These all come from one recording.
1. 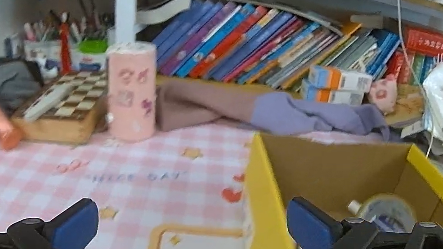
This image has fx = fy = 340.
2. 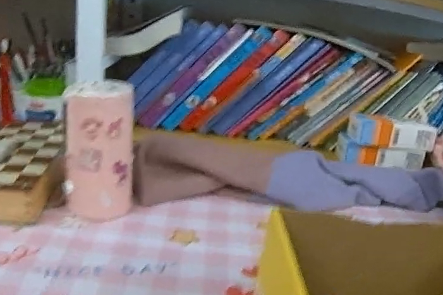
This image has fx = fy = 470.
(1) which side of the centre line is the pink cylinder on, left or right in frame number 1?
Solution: Left
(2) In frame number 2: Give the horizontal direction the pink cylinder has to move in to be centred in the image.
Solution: Right
